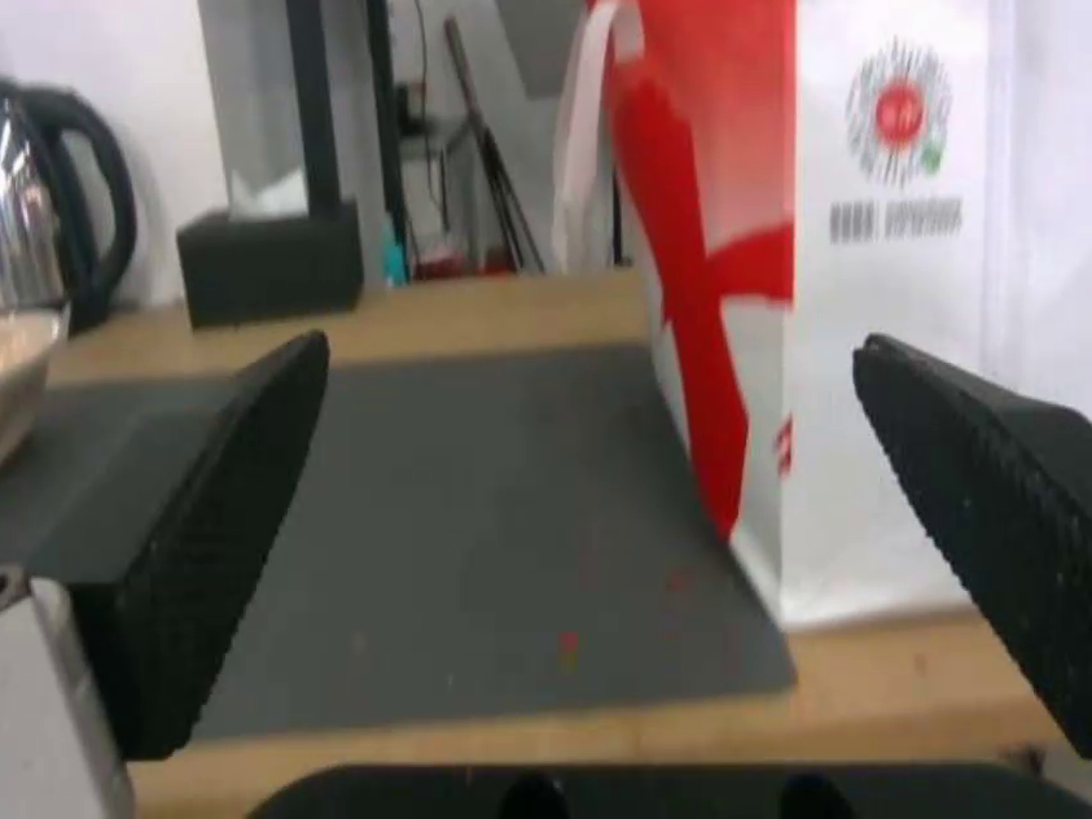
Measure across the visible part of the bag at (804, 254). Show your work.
Physical size ≈ 22.8 cm
Edges: (554, 250), (1001, 258)
Size in pixels = √((1001 − 554)² + (258 − 250)²) = 447 px
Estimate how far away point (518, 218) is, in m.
3.146
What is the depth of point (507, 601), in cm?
35.1
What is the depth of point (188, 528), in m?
0.077
